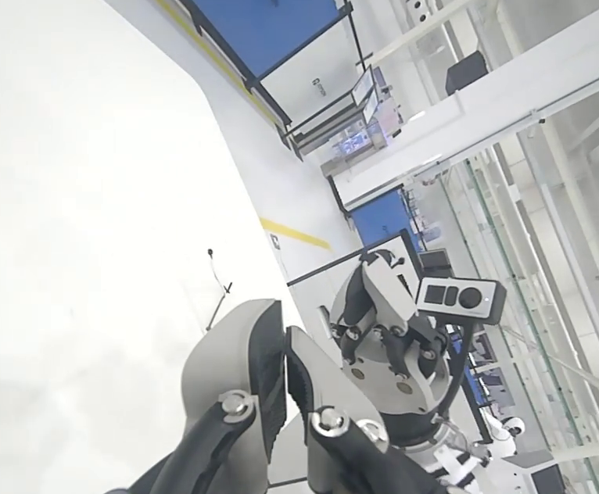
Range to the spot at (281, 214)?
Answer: Relative to the camera, the spot at (281, 214) sits at a depth of 2730 mm.
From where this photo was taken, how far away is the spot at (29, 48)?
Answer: The distance between the lens and the spot at (29, 48) is 331 mm.
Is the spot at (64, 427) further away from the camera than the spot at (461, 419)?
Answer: Nope
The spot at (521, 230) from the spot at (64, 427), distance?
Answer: Taking depth into account, the spot at (521, 230) and the spot at (64, 427) are 5125 mm apart.
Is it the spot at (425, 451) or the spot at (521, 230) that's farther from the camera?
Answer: Of the spot at (425, 451) and the spot at (521, 230), the more remote from the camera is the spot at (521, 230).
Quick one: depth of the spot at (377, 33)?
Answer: The spot at (377, 33) is at a depth of 4676 mm.
